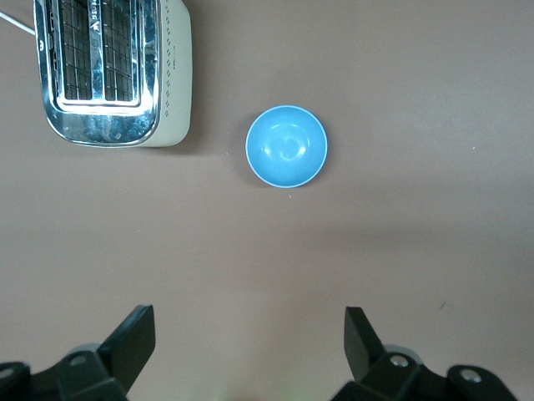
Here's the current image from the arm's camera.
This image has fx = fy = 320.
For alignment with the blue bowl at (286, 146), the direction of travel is right.
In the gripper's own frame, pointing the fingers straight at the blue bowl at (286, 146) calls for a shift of 4.0 centimetres right and 12.7 centimetres up.
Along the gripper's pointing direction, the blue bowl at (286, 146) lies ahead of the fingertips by 42.2 centimetres.
